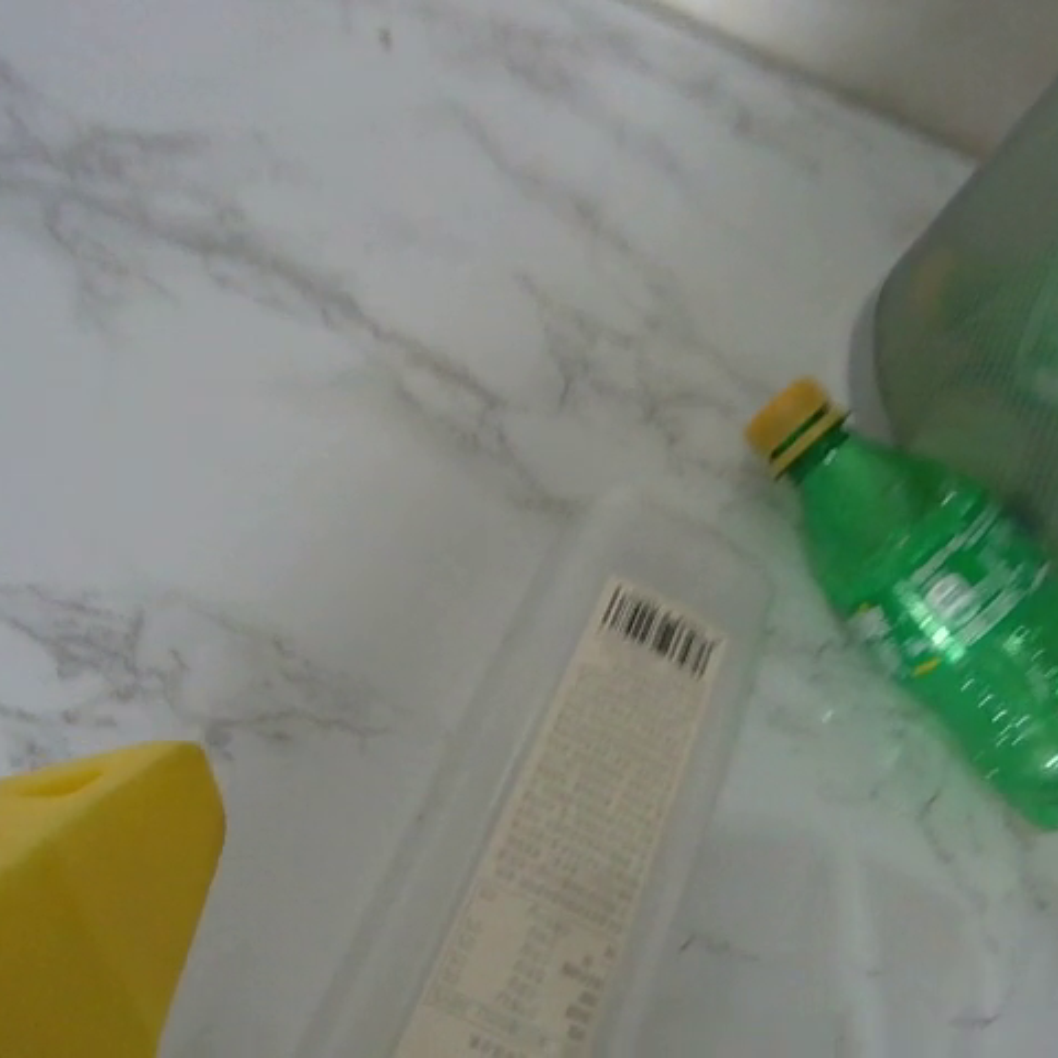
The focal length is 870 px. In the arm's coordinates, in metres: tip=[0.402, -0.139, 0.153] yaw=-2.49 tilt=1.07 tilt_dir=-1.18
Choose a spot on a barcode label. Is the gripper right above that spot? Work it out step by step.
Barcode label: pixel (583, 818)
Where the gripper would land: (464, 868)
Error right in the picture ≈ 0.023 m
Error up in the picture ≈ 0.011 m
Picture right, in the arm's axes = (cos(yaw), sin(yaw)) = (cos(-2.49), sin(-2.49)) = (-0.795, -0.606)
Picture up, in the arm's axes = (-sin(yaw), cos(yaw)) = (0.606, -0.795)
Move = error right · picture right + error up · picture up = 0.023 · (-0.795, -0.606) + 0.011 · (0.606, -0.795) = (-0.012, -0.023) m
Goal = tip + move = (0.402, -0.139) + (-0.012, -0.023) = (0.390, -0.162) m
Distance to move = √((-0.012)² + (-0.023)²) = 0.026 m
Lined up (within 0.02 m)? 0.026 ≥ 0.02, so no
